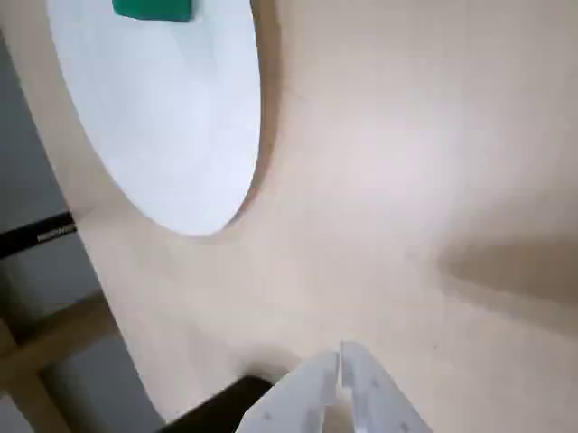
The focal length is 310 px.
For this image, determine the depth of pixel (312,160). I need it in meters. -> 0.136 meters from the camera.
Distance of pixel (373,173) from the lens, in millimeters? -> That's 124 millimeters.
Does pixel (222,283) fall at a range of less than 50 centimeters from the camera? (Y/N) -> Y
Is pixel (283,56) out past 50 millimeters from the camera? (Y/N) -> Y
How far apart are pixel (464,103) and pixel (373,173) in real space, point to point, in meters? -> ~0.036 meters
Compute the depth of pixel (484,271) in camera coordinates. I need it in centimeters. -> Close to 11.3 centimeters.
